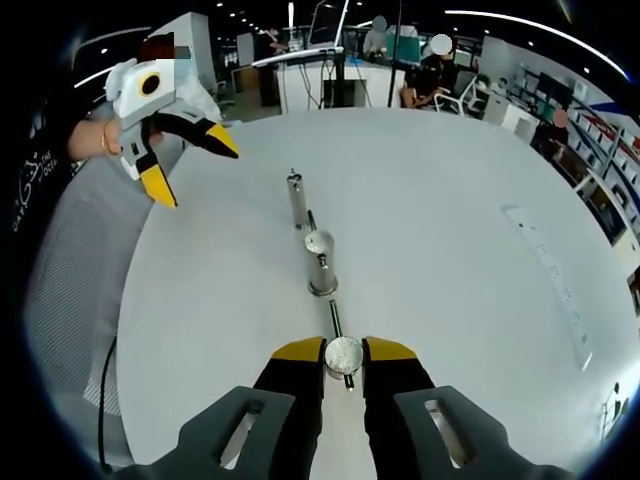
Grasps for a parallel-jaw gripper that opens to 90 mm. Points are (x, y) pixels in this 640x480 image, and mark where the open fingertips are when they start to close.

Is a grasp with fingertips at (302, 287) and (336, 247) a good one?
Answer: Yes

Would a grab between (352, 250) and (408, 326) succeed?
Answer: No

